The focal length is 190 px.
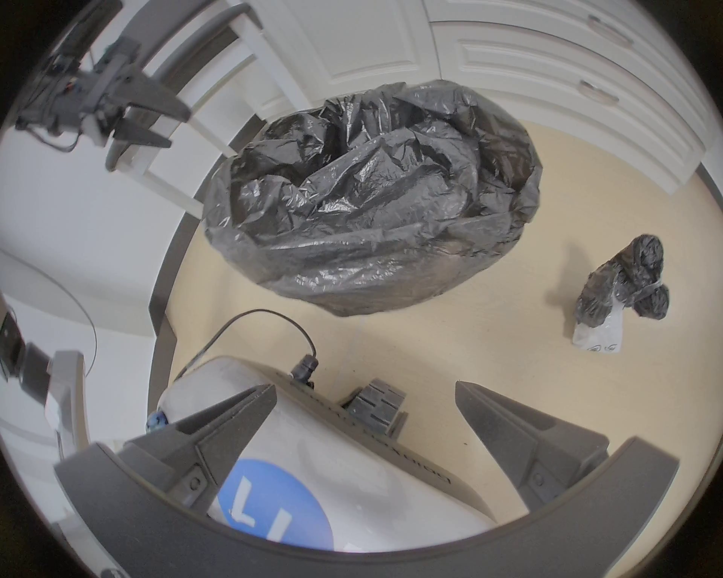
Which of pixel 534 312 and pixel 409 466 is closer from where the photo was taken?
pixel 409 466

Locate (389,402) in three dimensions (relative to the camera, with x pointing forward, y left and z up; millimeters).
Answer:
(211, -34, -134)

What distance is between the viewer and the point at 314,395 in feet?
0.55

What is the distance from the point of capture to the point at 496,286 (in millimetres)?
285

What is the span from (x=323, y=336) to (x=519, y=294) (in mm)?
363

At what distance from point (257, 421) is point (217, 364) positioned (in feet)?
0.44

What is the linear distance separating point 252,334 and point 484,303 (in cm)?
51.4

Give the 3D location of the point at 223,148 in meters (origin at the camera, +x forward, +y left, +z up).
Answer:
(0.509, 0.496, 0.503)

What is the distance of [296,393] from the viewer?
0.481ft

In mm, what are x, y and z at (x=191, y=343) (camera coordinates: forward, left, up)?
(566, 634, -201)

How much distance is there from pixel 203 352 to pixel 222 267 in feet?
0.97

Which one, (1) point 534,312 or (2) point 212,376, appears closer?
(2) point 212,376

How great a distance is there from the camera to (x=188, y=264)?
0.71 metres

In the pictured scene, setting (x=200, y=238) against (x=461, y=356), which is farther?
(x=200, y=238)

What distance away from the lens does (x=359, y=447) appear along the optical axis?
0.11m

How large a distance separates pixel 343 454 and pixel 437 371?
0.754 ft

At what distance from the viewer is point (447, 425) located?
257mm

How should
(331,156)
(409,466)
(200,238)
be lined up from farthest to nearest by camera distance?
(200,238), (331,156), (409,466)

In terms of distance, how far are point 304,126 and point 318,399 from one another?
28.2cm

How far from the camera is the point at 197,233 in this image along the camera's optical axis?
0.76 meters

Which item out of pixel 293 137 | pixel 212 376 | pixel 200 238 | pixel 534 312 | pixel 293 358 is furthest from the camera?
pixel 200 238

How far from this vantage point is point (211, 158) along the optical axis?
69.6 centimetres

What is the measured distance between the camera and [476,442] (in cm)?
23.4
